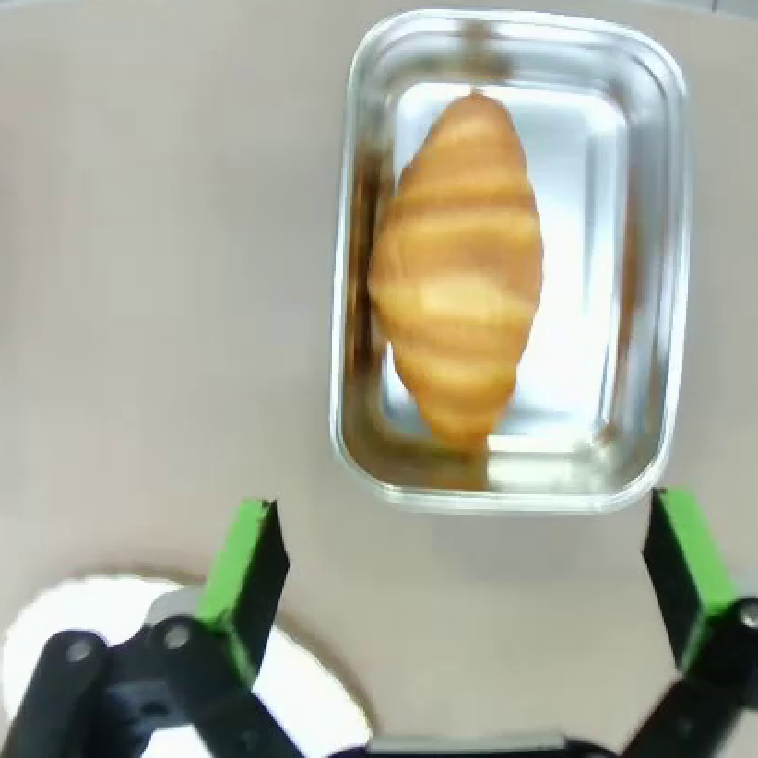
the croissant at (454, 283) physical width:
6.6 cm
